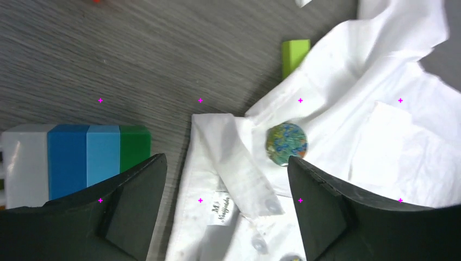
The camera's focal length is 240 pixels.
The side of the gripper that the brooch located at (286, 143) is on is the right.
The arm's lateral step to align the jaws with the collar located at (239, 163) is 1 centimetre to the right.
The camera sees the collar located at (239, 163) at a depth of 20 centimetres.
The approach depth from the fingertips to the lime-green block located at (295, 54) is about 12 centimetres.
